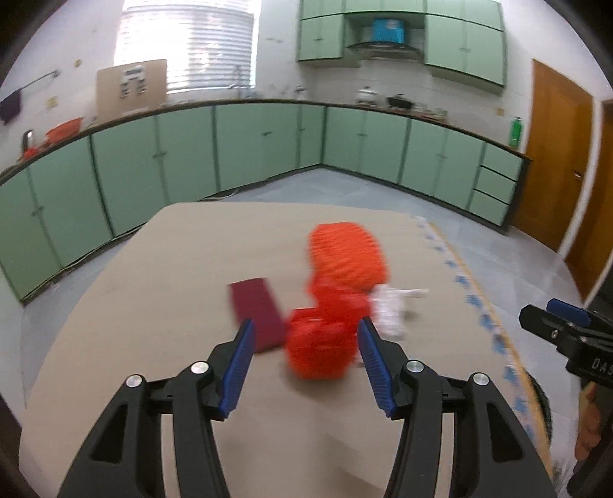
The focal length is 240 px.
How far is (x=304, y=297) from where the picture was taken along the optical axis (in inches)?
9.69

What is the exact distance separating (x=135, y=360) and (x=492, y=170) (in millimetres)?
2337

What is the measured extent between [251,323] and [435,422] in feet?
0.303

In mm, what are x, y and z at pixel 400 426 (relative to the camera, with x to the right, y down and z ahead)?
(72, 128, 136)

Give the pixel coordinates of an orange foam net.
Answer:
(346, 254)

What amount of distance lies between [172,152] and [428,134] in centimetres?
206.1

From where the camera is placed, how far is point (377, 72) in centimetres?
200.7

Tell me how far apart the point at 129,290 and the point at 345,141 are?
97.33 inches

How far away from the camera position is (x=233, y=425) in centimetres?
13.5

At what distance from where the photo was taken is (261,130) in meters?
1.701

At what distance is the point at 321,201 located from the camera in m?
1.763

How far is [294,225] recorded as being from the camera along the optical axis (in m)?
0.369

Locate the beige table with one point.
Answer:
(153,291)

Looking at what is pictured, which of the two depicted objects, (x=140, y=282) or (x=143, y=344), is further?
(x=140, y=282)

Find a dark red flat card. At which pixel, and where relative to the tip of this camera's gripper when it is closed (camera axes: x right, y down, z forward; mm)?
[257,310], offset (-47, 14, 87)

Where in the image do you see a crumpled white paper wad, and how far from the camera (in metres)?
(389, 310), 0.194 metres

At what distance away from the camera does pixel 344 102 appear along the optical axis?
245.7 centimetres

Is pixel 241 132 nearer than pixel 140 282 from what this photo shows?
No

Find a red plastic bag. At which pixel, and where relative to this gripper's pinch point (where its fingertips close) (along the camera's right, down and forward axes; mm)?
(320, 345), offset (10, 25, 26)

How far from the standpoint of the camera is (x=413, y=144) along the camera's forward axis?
1.819 metres

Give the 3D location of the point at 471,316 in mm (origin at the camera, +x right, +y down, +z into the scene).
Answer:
(196, 67, 223)

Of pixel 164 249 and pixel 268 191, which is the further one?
pixel 268 191
